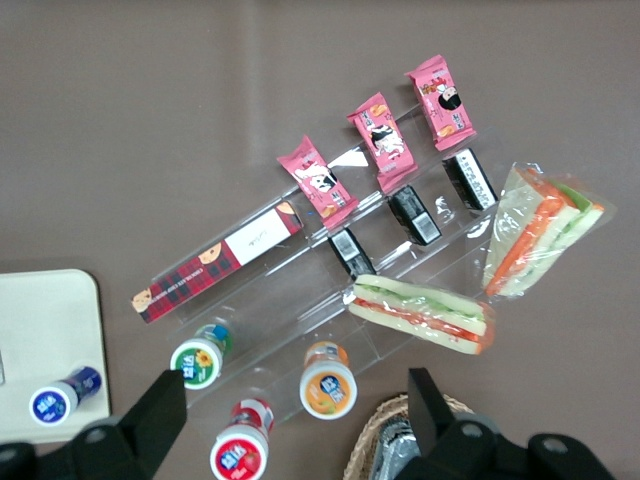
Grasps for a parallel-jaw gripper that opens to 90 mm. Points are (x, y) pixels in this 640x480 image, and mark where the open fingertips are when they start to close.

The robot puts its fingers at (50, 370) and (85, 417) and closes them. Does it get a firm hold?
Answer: Yes

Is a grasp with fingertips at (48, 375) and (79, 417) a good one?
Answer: Yes

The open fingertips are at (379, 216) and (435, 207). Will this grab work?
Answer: Yes

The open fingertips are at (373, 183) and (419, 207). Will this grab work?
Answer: No

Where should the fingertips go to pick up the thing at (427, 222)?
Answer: [[393, 227], [428, 204]]

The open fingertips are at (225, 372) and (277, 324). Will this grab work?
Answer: No

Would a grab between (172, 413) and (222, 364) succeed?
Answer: No

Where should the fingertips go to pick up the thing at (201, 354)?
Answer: [[180, 333], [229, 374]]

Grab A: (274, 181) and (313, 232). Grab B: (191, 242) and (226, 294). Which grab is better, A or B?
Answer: B

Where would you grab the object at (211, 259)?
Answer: [[208, 241], [233, 281]]

